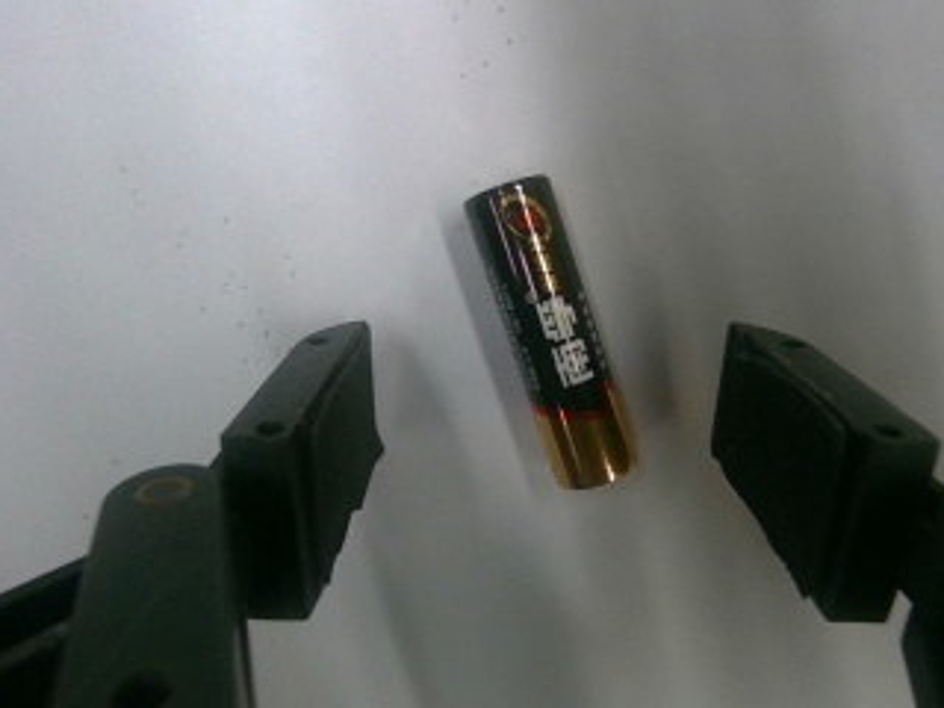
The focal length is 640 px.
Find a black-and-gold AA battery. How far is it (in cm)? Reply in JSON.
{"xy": [514, 213], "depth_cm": 9.4}
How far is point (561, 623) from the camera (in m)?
0.119
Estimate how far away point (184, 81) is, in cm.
10.1
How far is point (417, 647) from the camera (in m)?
0.117
